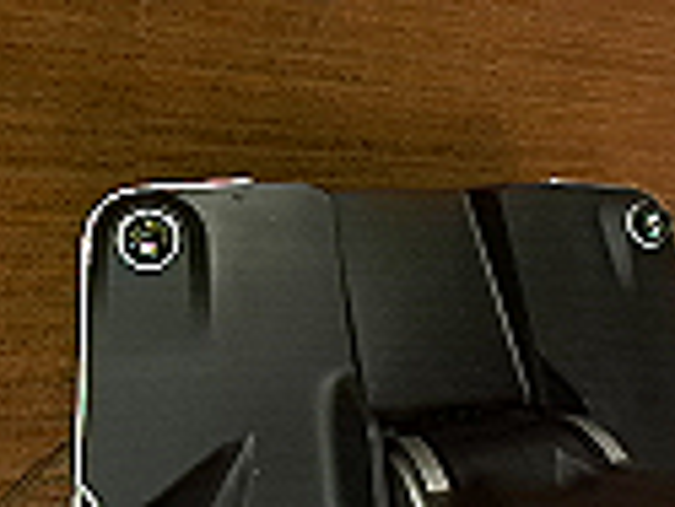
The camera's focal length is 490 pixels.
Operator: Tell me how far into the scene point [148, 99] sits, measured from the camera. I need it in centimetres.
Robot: 72.8
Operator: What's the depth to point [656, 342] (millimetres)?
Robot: 543
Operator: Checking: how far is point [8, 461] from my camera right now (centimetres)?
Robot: 60.5
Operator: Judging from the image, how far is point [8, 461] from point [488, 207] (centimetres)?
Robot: 66.3
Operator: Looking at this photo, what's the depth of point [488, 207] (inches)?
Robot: 21.9
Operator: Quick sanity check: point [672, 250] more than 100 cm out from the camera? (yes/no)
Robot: No.
